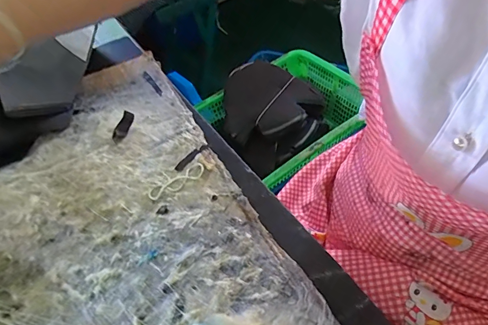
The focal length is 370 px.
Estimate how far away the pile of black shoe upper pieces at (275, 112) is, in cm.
81.1
